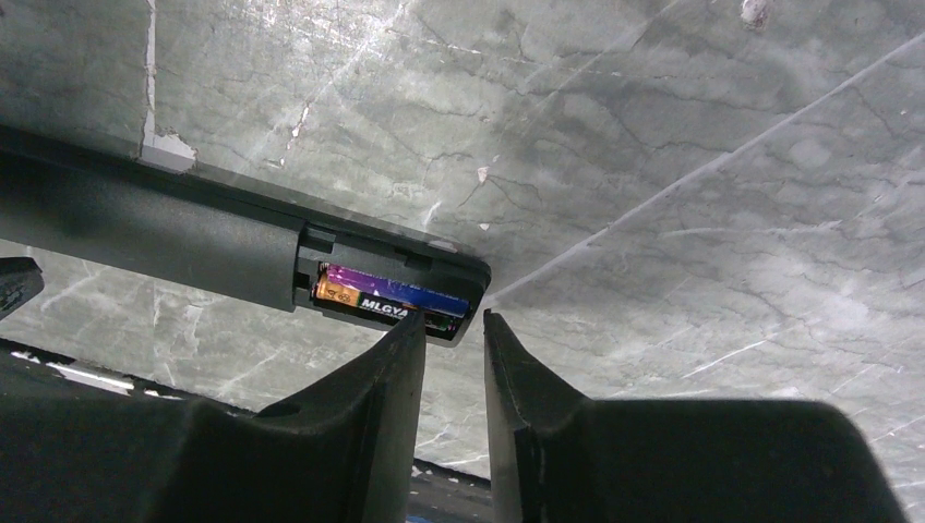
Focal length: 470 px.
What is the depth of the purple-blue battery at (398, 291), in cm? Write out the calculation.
True size ≈ 4.4 cm
Edge pixels: (326, 273), (467, 310)
Size in pixels = √((467 − 326)² + (310 − 273)²) = 146 px
Depth = focal length × true size ÷ size in pixels = 470 × 4.4 ÷ 146 = 14.2 cm
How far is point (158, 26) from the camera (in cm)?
10.6
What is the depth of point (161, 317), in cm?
17.7
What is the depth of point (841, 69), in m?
0.10
